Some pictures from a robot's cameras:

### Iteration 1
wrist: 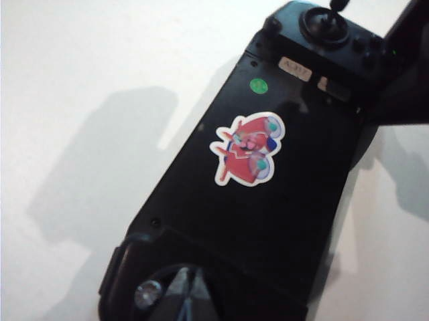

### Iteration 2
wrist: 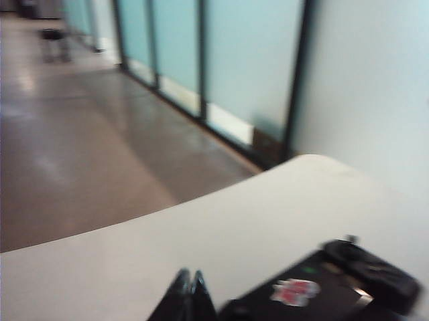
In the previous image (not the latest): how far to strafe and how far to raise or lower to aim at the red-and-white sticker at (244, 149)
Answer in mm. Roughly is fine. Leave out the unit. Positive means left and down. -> [-21, -12]
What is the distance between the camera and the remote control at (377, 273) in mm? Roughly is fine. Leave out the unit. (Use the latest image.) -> 333
